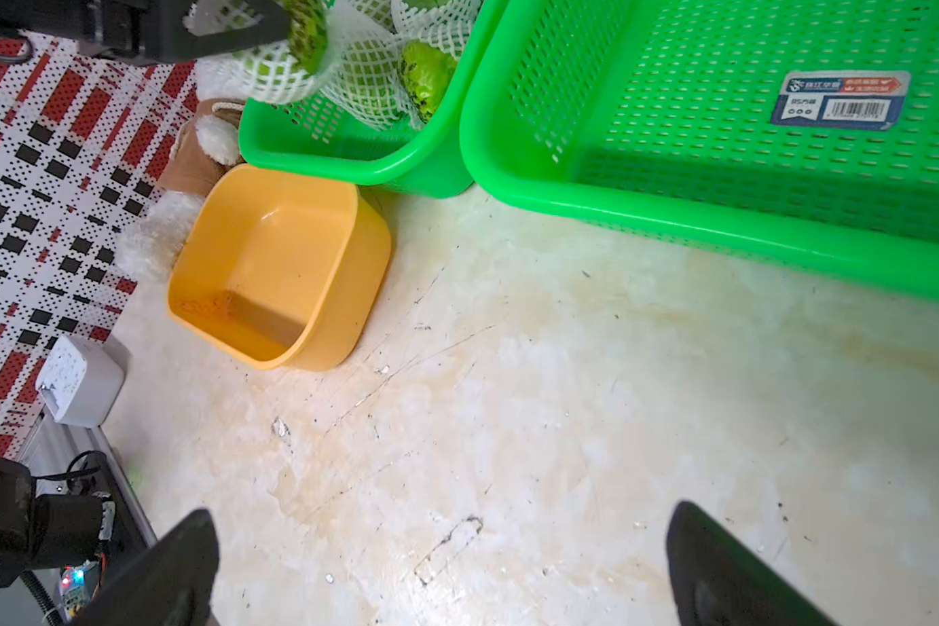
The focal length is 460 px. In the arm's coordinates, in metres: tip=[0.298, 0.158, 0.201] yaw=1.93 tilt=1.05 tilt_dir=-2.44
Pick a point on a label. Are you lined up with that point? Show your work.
Label: pixel (855, 98)
Going straight down, the gripper lands at: (618, 546)
Error right in the image ~ 0.164 m
Error up in the image ~ 0.201 m
Image right, in the arm's axes = (cos(yaw), sin(yaw)) = (cos(1.93), sin(1.93)) = (-0.352, 0.936)
Image up, in the arm's axes = (-sin(yaw), cos(yaw)) = (-0.936, -0.352)
Move = error right * image right + error up * image up = 0.164 * (-0.352, 0.936) + 0.201 * (-0.936, -0.352) = (-0.246, 0.083) m
Goal = tip + move = (0.298, 0.158) + (-0.246, 0.083) = (0.052, 0.241) m
Distance to move = sqrt((-0.246)**2 + 0.083**2) = 0.260 m
Lined up (within 0.02 m)? 0.260 >= 0.02, so no
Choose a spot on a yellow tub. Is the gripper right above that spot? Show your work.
Yellow tub: pixel (280, 268)
Going straight down, the gripper lands at: (618, 546)
Error right in the image ~ -0.298 m
Error up in the image ~ 0.239 m
Image right, in the arm's axes = (cos(yaw), sin(yaw)) = (cos(1.93), sin(1.93)) = (-0.352, 0.936)
Image up, in the arm's axes = (-sin(yaw), cos(yaw)) = (-0.936, -0.352)
Move = error right * image right + error up * image up = -0.298 * (-0.352, 0.936) + 0.239 * (-0.936, -0.352) = (-0.119, -0.363) m
Goal = tip + move = (0.298, 0.158) + (-0.119, -0.363) = (0.179, -0.205) m
Distance to move = sqrt((-0.119)**2 + (-0.363)**2) = 0.382 m
Lined up (within 0.02 m)? 0.382 >= 0.02, so no
